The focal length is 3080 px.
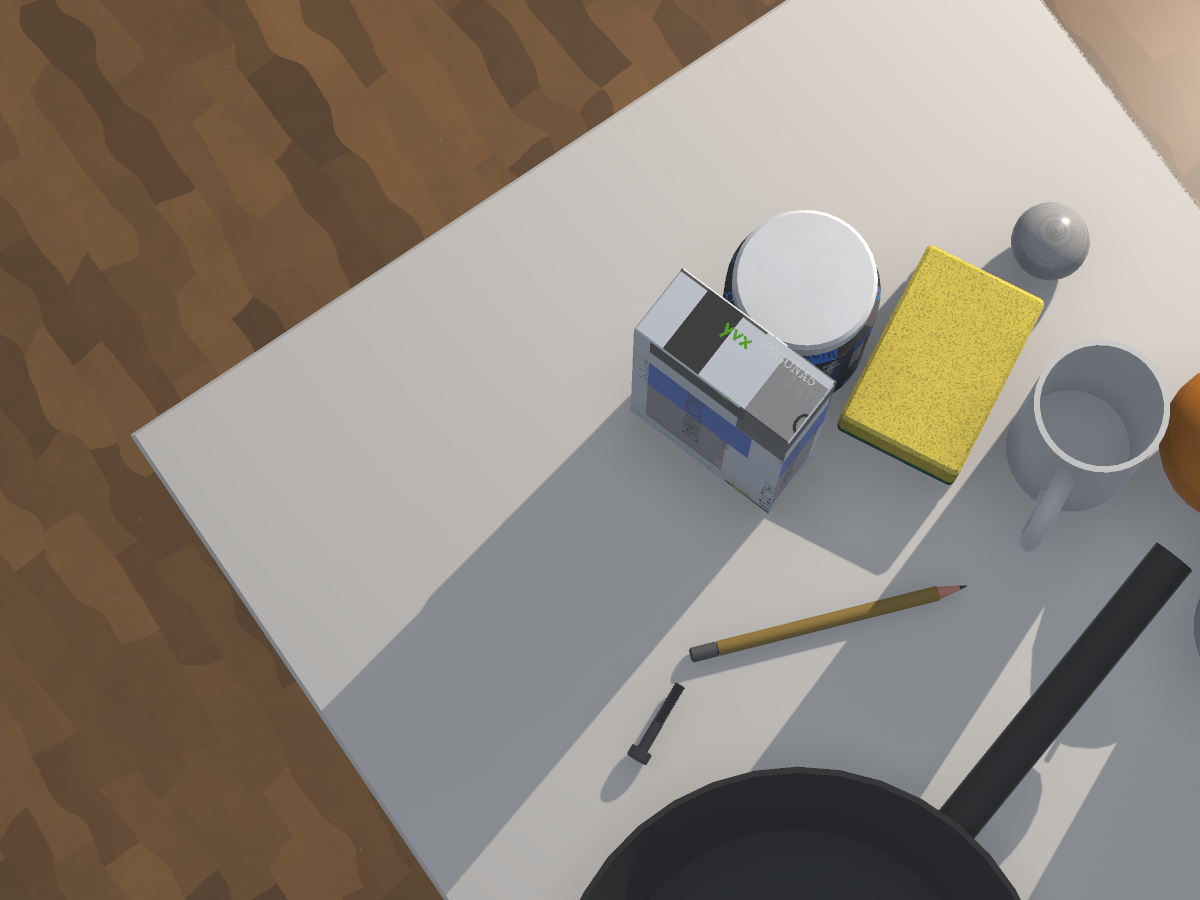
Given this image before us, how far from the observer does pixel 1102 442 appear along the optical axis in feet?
5.128

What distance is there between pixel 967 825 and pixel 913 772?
0.189 feet

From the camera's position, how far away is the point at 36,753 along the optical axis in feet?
7.952

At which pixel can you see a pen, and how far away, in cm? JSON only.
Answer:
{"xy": [821, 622], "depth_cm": 154.1}

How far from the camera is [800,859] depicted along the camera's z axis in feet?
4.990

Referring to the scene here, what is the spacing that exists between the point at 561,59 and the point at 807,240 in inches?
43.28

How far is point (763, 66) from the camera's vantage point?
1.608m

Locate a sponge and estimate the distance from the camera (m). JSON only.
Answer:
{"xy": [940, 365], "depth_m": 1.545}

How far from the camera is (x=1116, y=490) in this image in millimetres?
1534

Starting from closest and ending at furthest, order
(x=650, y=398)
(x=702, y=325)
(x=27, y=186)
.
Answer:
(x=702, y=325) → (x=650, y=398) → (x=27, y=186)

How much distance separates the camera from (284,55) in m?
2.539

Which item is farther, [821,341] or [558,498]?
[558,498]

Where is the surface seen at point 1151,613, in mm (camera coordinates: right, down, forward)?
(266, 79, 1483)

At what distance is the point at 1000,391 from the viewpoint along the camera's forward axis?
154.4cm

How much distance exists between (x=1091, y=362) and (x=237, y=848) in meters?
1.101

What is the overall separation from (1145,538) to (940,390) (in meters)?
0.130

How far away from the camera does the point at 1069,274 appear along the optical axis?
156.4cm

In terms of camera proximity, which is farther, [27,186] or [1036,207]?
[27,186]

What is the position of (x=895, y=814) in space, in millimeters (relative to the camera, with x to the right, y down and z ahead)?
(144, 177, 1497)
